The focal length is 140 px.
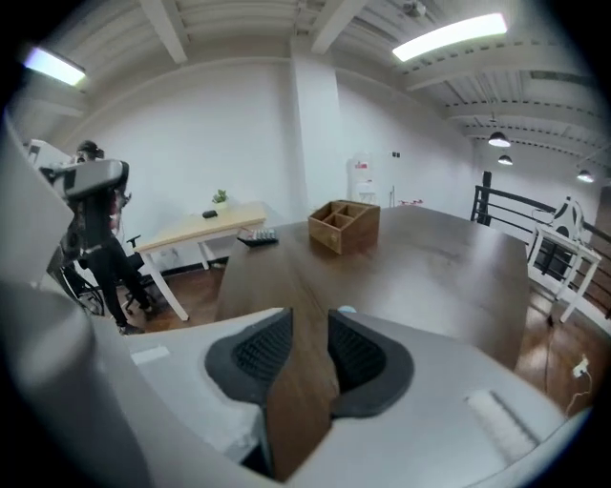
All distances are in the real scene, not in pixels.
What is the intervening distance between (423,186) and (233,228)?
337.1 cm

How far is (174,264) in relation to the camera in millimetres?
1715

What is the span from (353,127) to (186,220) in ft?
7.848

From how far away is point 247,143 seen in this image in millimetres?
1404

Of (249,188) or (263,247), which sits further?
(249,188)

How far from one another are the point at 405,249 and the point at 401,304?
0.213 meters

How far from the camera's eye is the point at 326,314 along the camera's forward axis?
0.691 ft

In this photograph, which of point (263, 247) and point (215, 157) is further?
point (215, 157)

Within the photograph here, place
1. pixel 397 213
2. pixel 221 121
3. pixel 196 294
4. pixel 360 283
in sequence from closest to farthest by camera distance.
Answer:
pixel 360 283 → pixel 397 213 → pixel 221 121 → pixel 196 294

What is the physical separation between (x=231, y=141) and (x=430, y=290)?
1.977 metres

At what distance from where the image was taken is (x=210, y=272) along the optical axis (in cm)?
183.4

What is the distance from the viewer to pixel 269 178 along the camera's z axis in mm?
1657

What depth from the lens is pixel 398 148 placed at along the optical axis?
1.960m

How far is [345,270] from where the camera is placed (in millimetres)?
311

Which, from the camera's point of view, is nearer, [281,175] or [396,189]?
[281,175]

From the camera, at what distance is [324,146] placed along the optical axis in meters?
1.476

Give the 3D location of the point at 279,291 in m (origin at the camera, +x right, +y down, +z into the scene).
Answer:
(-0.054, 0.100, 0.270)

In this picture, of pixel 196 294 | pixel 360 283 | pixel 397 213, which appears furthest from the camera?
pixel 196 294

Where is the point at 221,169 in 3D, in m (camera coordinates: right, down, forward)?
(-0.993, -0.828, 1.427)

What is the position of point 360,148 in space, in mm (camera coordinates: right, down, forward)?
(785, -1350, 1823)

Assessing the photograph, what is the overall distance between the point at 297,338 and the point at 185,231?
114.1cm

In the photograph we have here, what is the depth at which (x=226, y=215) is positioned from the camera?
1121 mm

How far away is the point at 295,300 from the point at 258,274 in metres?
0.131
